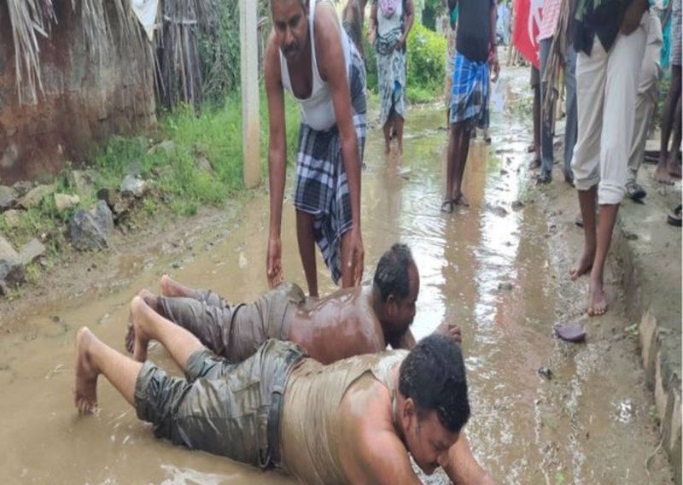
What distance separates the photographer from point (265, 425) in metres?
2.42

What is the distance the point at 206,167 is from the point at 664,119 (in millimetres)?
3392

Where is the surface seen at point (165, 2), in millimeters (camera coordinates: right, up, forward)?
(-1510, 2051, 6336)

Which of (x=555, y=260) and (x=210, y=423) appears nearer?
(x=210, y=423)

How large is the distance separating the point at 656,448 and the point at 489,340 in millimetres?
1020

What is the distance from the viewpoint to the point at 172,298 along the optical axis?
3209 mm

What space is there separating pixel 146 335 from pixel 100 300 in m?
1.01

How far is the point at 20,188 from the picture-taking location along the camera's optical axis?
185 inches

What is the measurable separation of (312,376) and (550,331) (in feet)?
5.19

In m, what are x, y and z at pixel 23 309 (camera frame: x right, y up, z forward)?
(-1.60, -0.34, 3.73)

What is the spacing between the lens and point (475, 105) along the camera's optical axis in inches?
218

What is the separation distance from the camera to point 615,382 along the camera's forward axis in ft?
9.97

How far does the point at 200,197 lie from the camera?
538cm

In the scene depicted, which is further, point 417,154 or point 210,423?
point 417,154

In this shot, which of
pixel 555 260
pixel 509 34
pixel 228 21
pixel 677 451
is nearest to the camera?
pixel 677 451

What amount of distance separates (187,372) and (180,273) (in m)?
1.61

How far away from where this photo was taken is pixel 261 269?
4.40 meters

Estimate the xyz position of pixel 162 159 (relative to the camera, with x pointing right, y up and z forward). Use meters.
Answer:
(-1.35, 0.63, 5.59)

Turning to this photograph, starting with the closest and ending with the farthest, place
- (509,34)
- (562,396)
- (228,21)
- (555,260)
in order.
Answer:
1. (562,396)
2. (555,260)
3. (228,21)
4. (509,34)

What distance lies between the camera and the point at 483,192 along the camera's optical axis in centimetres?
615

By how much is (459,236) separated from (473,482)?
9.49 ft

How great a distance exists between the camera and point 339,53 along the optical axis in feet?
9.77
